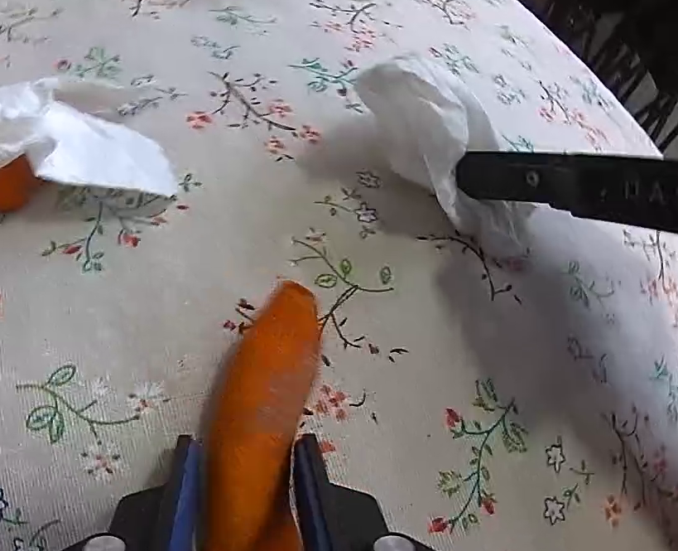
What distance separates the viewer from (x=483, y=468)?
0.472 feet

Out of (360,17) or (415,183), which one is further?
(360,17)

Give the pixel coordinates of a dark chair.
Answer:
[633,0]

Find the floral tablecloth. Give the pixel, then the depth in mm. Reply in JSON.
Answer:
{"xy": [79, 364], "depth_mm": 124}

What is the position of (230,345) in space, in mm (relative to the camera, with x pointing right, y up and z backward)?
(-30, -20, -141)

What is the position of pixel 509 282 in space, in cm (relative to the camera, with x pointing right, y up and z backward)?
(6.6, -0.2, -18.9)

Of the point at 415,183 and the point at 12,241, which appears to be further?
the point at 415,183

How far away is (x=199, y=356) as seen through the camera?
0.448 ft

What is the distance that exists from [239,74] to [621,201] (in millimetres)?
161

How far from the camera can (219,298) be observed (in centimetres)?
14.8

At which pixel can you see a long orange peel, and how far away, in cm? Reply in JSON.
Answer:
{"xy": [265, 422], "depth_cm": 11.1}

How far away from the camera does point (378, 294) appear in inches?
6.56

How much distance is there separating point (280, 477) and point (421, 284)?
0.292ft

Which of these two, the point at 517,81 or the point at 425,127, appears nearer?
the point at 425,127

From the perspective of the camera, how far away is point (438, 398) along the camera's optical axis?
0.500 feet

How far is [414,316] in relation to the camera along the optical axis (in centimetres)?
16.6

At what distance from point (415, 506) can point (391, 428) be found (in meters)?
0.024

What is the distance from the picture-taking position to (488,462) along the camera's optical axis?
0.477ft

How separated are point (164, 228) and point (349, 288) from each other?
6.2cm

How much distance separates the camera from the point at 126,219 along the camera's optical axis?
0.504ft
